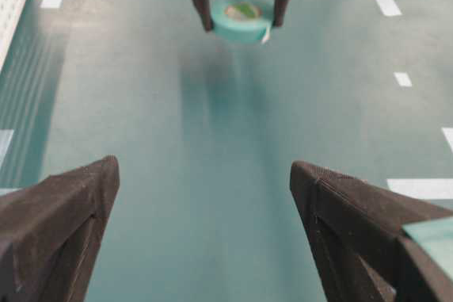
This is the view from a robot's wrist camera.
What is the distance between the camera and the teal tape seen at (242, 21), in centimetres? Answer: 35.8 cm
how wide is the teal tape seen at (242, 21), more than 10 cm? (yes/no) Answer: no
